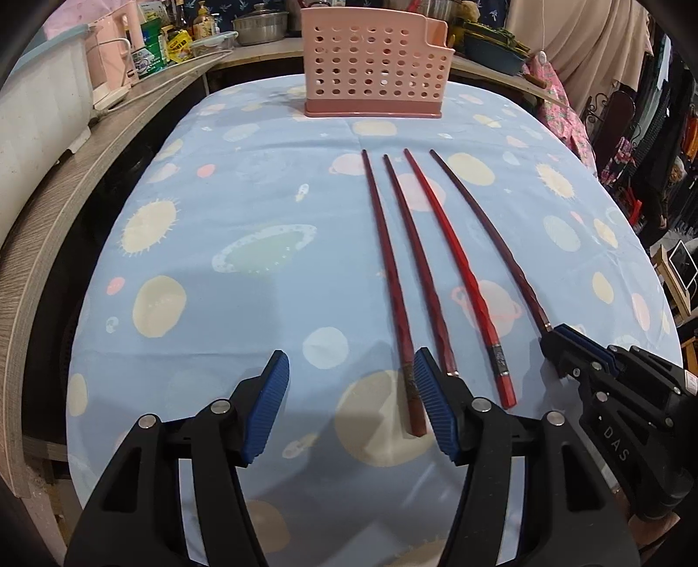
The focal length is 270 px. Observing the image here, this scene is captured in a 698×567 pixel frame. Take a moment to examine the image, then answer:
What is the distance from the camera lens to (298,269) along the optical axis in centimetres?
16.8

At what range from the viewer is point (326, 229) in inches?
7.33

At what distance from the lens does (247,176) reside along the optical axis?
217mm

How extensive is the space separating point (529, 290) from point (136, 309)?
11.21 inches

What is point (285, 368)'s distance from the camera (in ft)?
0.39

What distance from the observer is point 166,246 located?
17.5cm

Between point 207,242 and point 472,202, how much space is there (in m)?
0.22

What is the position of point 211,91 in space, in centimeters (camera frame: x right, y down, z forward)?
(-36.1, -50.2, 49.9)

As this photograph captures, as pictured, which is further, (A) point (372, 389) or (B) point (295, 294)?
(B) point (295, 294)

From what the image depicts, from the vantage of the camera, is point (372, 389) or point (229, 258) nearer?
point (372, 389)

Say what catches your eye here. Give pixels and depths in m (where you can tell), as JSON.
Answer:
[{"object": "pink perforated utensil holder", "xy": [374, 65], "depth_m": 0.234}, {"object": "blue planet-print tablecloth", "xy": [244, 204], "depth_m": 0.198}, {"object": "white bin", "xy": [39, 109]}, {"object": "wooden counter", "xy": [52, 204]}]

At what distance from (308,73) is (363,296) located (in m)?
0.27

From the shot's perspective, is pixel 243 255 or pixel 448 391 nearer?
pixel 448 391

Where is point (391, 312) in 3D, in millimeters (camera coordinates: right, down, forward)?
(25, 17, 156)

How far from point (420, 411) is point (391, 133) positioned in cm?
27.0

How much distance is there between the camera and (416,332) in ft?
0.49

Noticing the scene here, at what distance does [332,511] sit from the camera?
0.10 metres

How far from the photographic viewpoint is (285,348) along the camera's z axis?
142 millimetres
